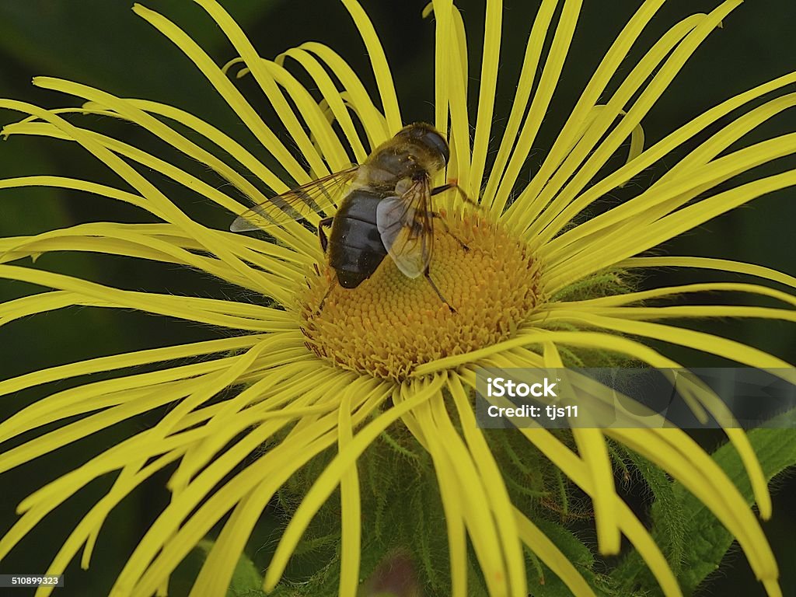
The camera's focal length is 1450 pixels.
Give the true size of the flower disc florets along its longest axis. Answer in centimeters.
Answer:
2.0 cm
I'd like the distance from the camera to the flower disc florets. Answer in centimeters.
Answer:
11.5 cm
